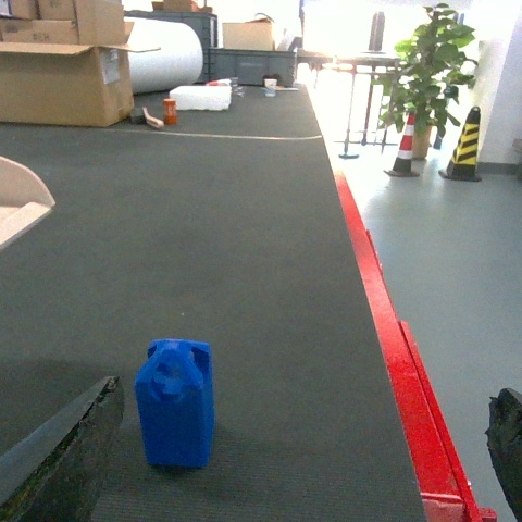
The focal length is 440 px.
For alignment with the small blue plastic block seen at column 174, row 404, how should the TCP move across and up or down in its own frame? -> Left by 6.9 centimetres and down by 15.2 centimetres
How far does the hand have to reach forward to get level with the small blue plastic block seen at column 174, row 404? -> 12.7 centimetres
